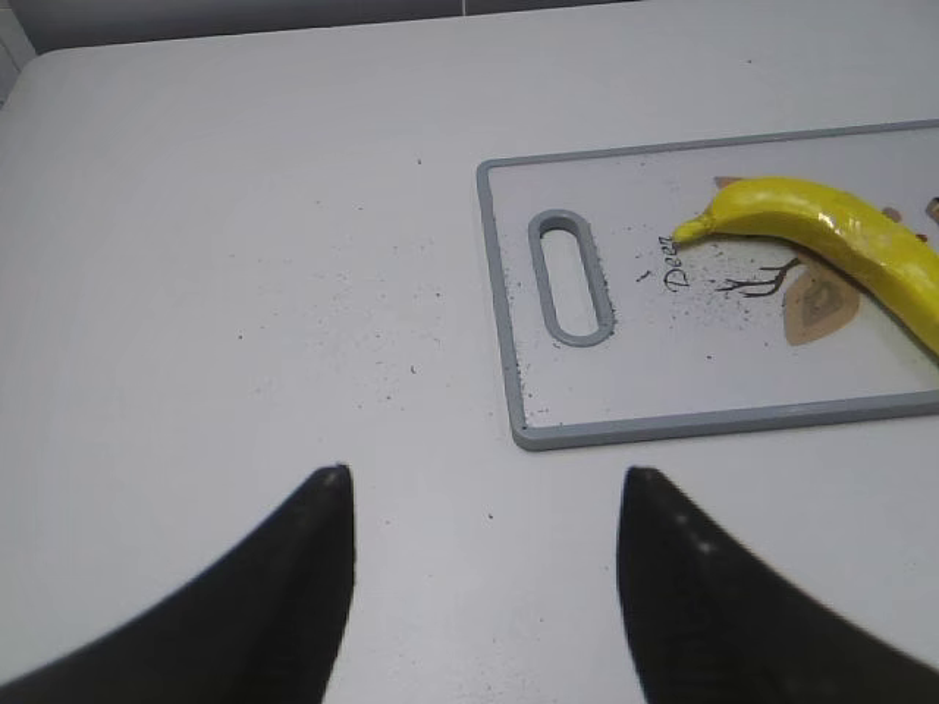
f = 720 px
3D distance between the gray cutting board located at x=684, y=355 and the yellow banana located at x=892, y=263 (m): 0.124
